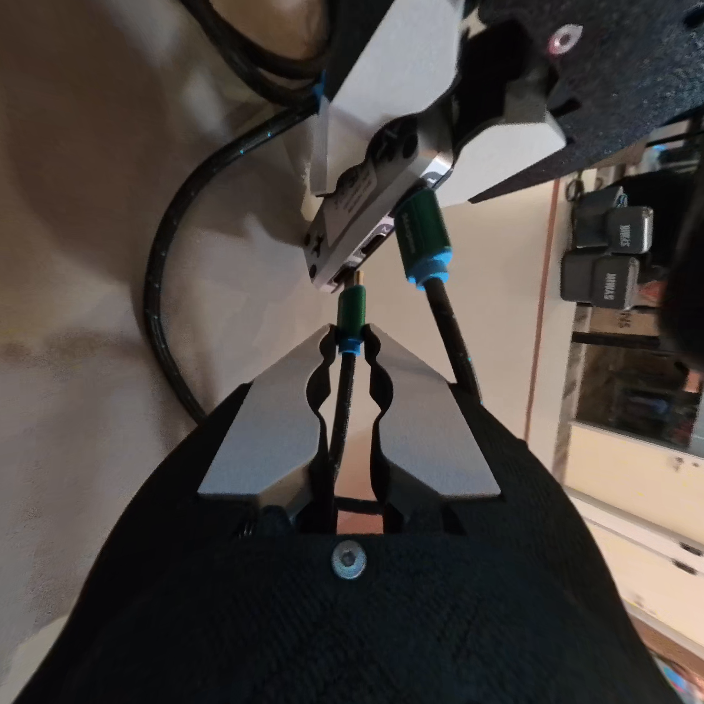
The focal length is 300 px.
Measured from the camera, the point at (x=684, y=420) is 2.889 m away.
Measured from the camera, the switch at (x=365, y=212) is 0.121 m away.
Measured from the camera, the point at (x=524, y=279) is 0.387 m away.
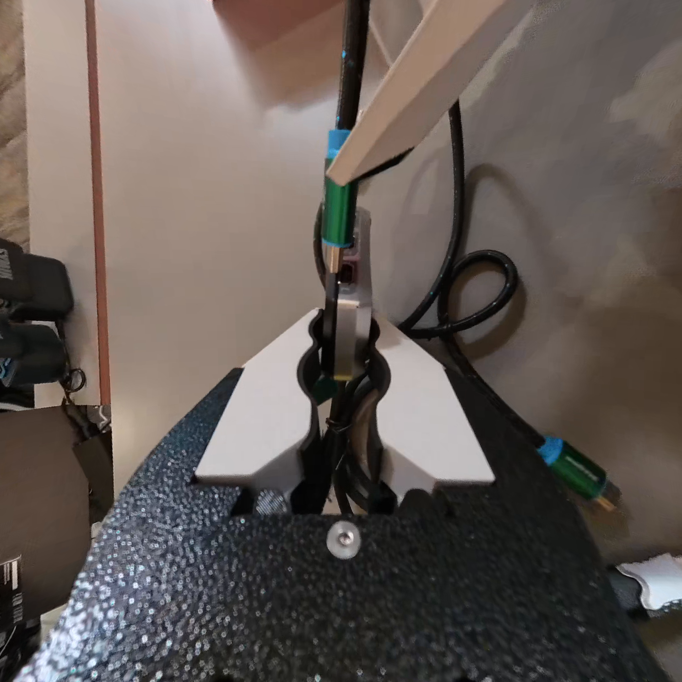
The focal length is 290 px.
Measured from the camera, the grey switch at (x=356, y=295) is 0.101 m away.
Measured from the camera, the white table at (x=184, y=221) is 0.292 m away.
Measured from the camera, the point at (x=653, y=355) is 0.153 m away.
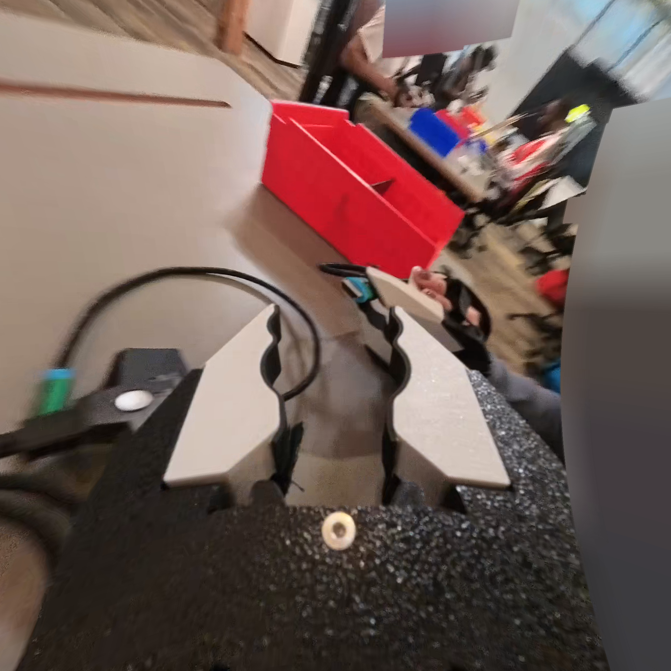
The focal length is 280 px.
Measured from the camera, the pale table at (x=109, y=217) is 0.266 m away.
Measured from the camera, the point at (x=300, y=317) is 0.315 m away.
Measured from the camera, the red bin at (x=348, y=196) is 0.362 m away.
